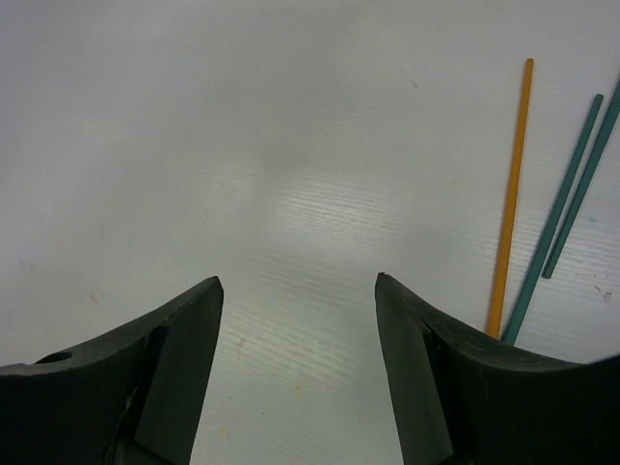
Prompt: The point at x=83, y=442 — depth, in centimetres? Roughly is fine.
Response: About 6 cm

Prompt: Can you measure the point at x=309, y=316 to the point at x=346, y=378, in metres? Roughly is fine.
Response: About 0.05 m

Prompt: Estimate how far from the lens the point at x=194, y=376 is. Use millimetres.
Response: About 113 mm

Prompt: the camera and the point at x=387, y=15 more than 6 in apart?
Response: Yes

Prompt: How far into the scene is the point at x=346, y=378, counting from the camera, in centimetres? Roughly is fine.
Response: About 26 cm

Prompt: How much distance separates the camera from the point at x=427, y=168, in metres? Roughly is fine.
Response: About 0.26 m

